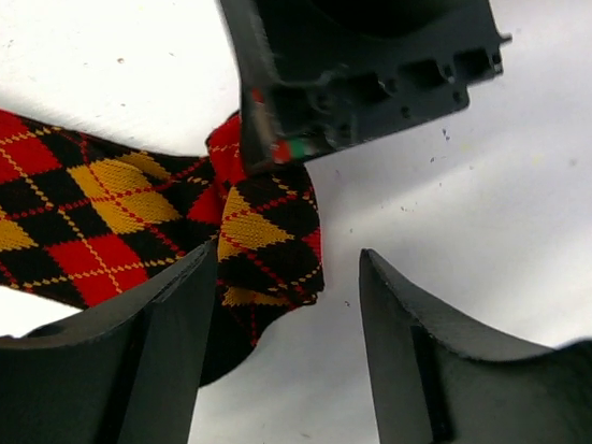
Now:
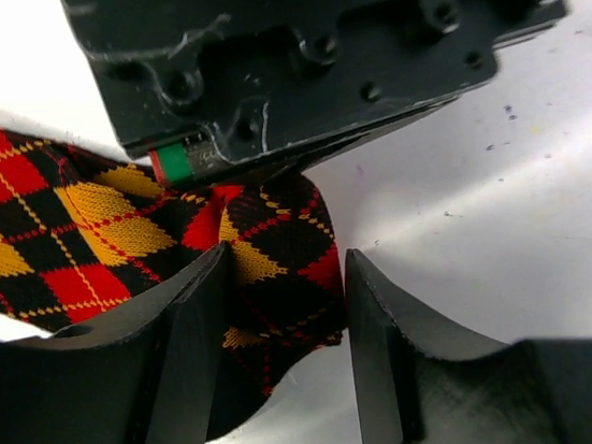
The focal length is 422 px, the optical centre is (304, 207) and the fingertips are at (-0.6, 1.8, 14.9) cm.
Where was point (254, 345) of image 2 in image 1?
[245, 305]
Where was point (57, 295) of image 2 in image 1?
[62, 266]
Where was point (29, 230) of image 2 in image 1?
[35, 207]
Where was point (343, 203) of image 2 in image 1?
[324, 196]
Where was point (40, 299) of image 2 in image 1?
[44, 270]
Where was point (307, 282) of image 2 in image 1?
[307, 248]
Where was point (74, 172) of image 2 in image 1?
[98, 151]
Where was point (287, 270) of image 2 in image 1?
[294, 237]
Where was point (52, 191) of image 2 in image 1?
[65, 171]
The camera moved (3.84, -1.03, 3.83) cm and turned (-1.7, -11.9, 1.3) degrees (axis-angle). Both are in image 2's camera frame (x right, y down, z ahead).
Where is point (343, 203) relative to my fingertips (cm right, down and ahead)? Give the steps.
In image 1: (324, 196)
Lens distortion: small
With the camera's turn undone = (324, 196) rotated by (1.7, 11.9, -1.3) degrees = (414, 181)
Parallax in x = 414 - 343 = 71 px
Pixels from centre = 414 - 304 = 110 px
Depth = (focal length * move right - pixels from centre * move ahead) / parallax = (422 * 3.84 - 110 * 3.83) / 71 = (1620.48 - 421.3) / 71 = 1199.18 / 71 = 16.9 cm
Right of the camera = (x - centre x) * depth / focal length = (343 - 304) * 16.9 / 422 = 1.6 cm
Down from the camera = (y - centre y) * depth / focal length = (203 - 207) * 16.9 / 422 = -0.2 cm
Offset = (right, down, depth) - fingertips = (1.6, -0.2, 16.9) - (-0.6, 1.8, 14.9) = (2.2, -2.0, 2.0) cm
Between the fingers? no
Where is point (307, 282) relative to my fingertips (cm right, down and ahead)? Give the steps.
In image 1: (307, 248)
Lens distortion: small
With the camera's turn undone = (307, 248) rotated by (1.7, 11.9, -1.3) degrees = (397, 235)
Parallax in x = 397 - 307 = 90 px
Pixels from centre = 397 - 304 = 93 px
Depth = (focal length * move right - pixels from centre * move ahead) / parallax = (422 * 3.84 - 93 * 3.83) / 90 = (1620.48 - 356.19) / 90 = 1264.29 / 90 = 14.0 cm
Right of the camera = (x - centre x) * depth / focal length = (307 - 304) * 14.0 / 422 = 0.1 cm
Down from the camera = (y - centre y) * depth / focal length = (282 - 207) * 14.0 / 422 = 2.5 cm
Offset = (right, down, depth) - fingertips = (0.1, 2.5, 14.0) - (-0.6, 1.8, 14.9) = (0.7, 0.7, -0.9) cm
Between the fingers? yes
